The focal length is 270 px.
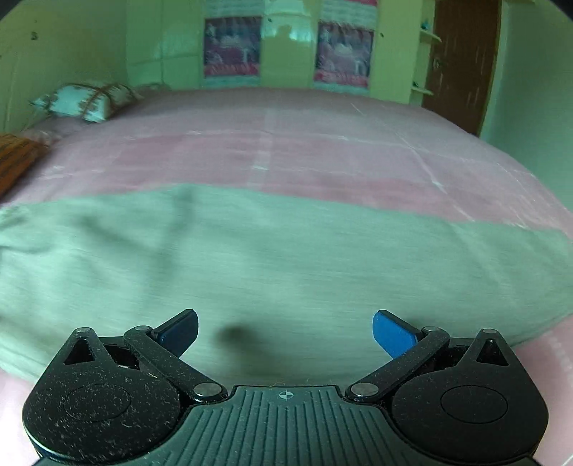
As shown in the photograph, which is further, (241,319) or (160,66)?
(160,66)

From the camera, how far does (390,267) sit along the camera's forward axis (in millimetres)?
196

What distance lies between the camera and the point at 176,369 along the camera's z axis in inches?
2.74

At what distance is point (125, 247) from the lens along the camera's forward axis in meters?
0.199

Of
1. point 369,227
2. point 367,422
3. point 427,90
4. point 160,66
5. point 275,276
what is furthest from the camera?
point 427,90

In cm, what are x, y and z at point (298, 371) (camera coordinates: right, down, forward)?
(0.6, 6.7, 13.7)

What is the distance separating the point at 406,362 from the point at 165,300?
5.97 inches

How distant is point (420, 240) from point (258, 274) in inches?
5.95

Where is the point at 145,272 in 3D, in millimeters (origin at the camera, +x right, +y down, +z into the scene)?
(-108, 17, 183)

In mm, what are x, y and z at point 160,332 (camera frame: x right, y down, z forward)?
(-51, 33, 95)

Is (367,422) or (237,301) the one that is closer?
(367,422)

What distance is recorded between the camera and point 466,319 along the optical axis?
162mm

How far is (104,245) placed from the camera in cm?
19.8

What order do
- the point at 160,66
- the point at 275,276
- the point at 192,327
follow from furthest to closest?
the point at 160,66, the point at 275,276, the point at 192,327

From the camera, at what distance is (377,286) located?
0.183 metres

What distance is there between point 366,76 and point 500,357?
1.931 m

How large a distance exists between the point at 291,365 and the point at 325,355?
0.021 meters

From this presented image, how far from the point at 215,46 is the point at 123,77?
67.5cm

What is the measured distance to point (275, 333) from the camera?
15.5cm

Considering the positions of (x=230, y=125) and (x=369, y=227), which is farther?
(x=230, y=125)

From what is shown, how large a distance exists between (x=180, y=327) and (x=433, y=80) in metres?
2.686

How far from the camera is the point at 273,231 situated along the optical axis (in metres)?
0.226

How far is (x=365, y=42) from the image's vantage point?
132.6cm
